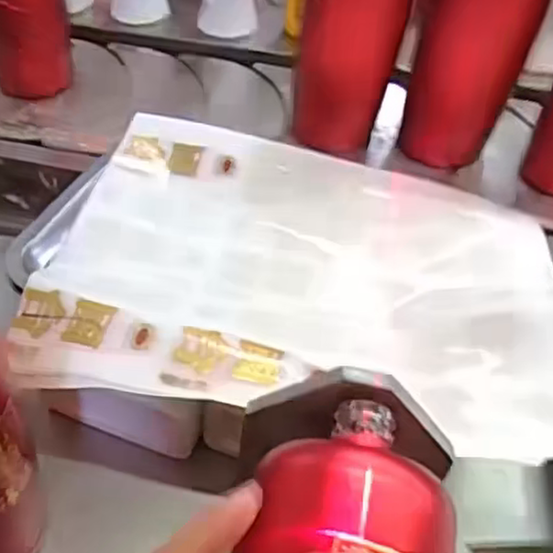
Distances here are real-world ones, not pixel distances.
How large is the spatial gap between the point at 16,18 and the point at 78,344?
35.6 cm

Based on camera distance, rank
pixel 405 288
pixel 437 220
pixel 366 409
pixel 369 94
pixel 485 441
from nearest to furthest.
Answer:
pixel 366 409
pixel 485 441
pixel 405 288
pixel 437 220
pixel 369 94

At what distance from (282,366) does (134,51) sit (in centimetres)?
45.8

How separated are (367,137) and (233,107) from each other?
0.14 m

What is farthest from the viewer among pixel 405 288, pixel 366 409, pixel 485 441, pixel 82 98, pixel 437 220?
pixel 82 98

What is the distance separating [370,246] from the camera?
0.48 meters

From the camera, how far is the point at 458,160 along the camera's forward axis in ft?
1.99

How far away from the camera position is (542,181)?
0.60 metres

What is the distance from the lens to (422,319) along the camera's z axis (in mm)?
422

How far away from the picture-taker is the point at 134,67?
2.262ft

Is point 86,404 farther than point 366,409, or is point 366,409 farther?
point 86,404

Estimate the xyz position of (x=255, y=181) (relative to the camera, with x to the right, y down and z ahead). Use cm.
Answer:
(-1.8, -7.1, 52.3)

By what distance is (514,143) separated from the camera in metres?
0.63

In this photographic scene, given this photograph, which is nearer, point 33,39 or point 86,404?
point 86,404

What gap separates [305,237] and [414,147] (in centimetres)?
17.3

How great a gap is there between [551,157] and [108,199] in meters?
0.36

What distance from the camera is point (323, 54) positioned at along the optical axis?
560 mm

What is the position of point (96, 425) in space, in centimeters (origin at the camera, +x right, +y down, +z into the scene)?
(-11.3, 9.4, 40.5)

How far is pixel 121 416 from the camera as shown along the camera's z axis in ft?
1.31

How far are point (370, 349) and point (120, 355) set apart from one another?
148 millimetres

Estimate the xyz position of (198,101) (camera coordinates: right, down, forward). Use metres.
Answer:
(-0.080, -0.172, 0.685)

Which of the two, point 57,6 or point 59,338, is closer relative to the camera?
point 59,338

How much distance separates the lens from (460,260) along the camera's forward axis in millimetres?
469
